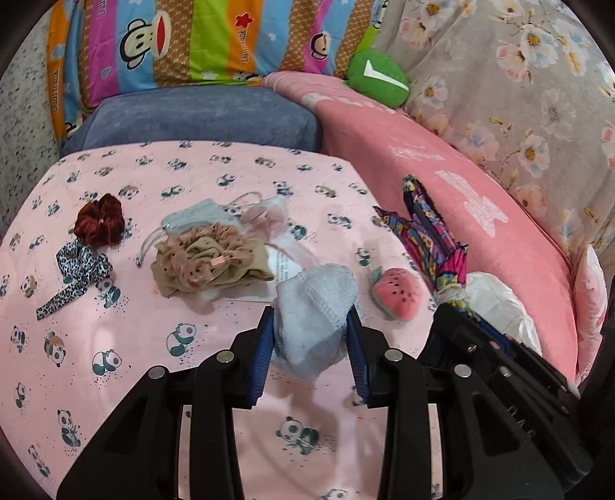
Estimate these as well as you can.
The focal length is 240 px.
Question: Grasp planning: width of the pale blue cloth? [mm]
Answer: 34 millimeters

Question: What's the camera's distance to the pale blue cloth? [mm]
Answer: 107 millimeters

